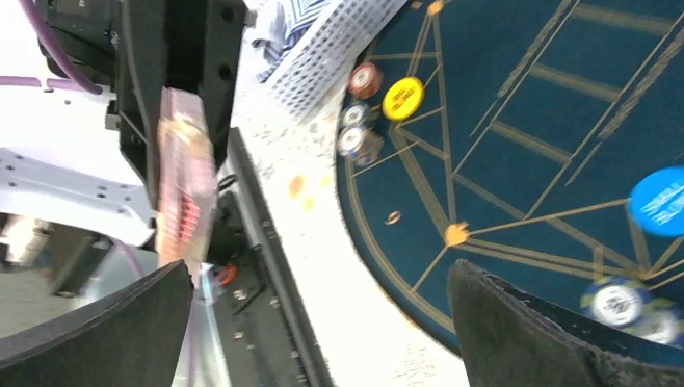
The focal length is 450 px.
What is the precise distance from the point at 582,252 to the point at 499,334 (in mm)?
297

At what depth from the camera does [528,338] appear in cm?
9.1

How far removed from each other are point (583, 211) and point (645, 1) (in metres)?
0.188

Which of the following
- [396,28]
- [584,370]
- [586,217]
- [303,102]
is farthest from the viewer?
[303,102]

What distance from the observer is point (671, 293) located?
315mm

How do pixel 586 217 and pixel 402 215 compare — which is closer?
pixel 586 217

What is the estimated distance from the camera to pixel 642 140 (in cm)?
35.9

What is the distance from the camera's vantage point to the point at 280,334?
547 millimetres

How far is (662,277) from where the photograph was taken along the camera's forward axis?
321 millimetres

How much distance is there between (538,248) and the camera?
382mm

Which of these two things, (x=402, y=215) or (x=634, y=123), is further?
(x=402, y=215)

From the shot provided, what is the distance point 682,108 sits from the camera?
350mm

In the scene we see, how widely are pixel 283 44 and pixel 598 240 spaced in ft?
1.615

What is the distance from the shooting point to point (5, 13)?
2.028 ft

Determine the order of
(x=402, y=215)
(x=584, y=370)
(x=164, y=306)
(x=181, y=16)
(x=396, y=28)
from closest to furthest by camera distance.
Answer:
(x=584, y=370)
(x=164, y=306)
(x=181, y=16)
(x=402, y=215)
(x=396, y=28)

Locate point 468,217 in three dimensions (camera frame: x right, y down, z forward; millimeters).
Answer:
(120, 24, 433)

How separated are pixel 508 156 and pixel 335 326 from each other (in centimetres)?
25.5

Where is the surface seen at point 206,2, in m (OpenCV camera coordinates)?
(-0.078, -0.109, 0.258)

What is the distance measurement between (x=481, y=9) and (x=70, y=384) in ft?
1.740

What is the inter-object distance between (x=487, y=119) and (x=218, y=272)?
43.6 centimetres

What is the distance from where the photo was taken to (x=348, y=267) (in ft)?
1.682

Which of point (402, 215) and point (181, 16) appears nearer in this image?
point (181, 16)

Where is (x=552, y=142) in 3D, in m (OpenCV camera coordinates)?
(0.185, -0.045, 0.406)
